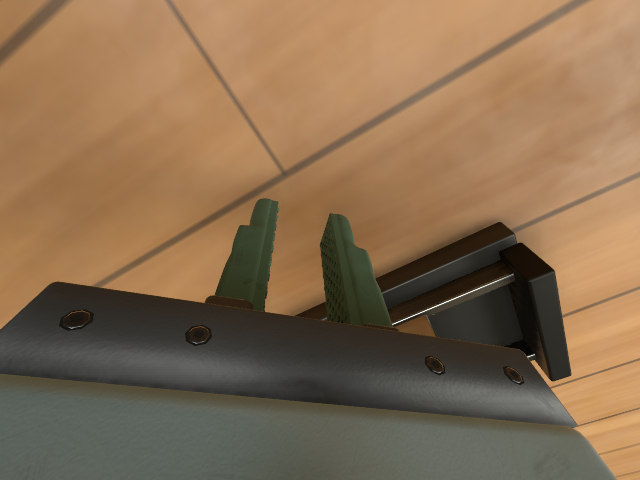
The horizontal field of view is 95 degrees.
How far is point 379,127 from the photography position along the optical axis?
0.557 feet

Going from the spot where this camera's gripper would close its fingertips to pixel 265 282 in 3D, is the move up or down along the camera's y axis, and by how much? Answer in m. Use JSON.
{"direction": "down", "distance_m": 0.022}

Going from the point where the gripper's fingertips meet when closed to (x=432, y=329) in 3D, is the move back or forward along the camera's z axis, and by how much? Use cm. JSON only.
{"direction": "forward", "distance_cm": 4.1}

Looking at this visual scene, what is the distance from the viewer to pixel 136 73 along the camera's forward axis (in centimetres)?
14.9

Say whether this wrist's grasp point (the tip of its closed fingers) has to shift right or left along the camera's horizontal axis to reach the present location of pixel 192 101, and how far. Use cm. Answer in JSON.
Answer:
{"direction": "left", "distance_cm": 5.8}

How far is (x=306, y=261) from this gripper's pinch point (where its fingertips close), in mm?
70

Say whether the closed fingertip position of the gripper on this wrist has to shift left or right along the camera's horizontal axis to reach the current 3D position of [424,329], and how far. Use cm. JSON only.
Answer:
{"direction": "right", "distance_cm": 7.9}

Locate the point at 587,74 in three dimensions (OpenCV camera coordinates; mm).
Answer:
(146, -91, 161)

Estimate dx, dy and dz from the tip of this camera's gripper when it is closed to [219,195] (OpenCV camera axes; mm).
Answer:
(-53, -20, 34)

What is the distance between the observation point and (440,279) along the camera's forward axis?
21.1cm

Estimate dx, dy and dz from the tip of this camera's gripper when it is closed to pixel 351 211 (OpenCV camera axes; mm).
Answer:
(31, -11, 46)

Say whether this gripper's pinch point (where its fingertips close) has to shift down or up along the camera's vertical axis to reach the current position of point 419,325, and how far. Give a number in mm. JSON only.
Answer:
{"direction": "down", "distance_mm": 66}

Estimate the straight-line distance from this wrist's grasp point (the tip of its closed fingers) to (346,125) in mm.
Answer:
64

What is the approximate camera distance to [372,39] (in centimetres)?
14.7

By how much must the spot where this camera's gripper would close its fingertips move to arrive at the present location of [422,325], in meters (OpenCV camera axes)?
(0.079, 0.066, 0.046)

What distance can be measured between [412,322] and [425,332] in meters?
0.012

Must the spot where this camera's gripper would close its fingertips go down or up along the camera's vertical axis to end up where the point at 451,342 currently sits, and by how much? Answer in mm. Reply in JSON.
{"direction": "down", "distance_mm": 34}

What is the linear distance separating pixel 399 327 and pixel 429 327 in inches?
0.81

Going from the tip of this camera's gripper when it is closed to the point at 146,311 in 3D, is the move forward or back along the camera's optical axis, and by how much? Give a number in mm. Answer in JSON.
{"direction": "back", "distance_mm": 95}

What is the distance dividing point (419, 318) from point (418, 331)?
1.0 cm
